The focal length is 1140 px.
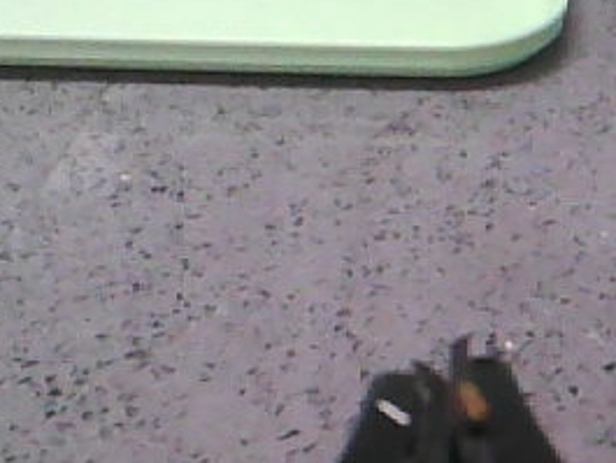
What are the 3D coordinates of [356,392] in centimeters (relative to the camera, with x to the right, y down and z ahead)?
(0.9, 3.0, 21.9)

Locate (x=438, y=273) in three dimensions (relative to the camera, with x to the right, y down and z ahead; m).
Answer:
(0.028, 0.009, 0.246)

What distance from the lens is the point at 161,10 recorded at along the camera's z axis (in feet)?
1.180

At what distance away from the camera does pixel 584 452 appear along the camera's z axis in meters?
0.201

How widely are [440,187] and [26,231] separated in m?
0.096

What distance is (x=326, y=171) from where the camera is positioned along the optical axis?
28.3cm

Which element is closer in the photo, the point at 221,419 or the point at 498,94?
the point at 221,419

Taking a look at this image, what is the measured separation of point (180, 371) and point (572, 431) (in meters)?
0.076

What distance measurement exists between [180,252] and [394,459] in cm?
16.9

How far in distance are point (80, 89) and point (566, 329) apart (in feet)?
0.536

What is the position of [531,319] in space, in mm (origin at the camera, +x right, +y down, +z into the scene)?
(45, 18, 231)

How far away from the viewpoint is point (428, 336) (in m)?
0.230

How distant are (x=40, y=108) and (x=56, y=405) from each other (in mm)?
120

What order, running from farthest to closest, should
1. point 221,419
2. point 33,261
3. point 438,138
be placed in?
point 438,138, point 33,261, point 221,419

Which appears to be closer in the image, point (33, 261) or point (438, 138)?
point (33, 261)

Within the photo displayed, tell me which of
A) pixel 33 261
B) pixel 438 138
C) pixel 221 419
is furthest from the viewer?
pixel 438 138

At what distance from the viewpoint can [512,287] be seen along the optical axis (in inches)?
9.45

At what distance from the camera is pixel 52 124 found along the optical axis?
1.019 feet

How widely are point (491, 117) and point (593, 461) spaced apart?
0.121 metres

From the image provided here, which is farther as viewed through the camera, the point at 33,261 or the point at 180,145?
the point at 180,145

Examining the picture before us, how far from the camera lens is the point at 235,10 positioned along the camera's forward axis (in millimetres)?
357

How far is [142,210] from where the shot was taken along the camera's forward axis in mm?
274

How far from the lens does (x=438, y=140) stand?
0.290 metres
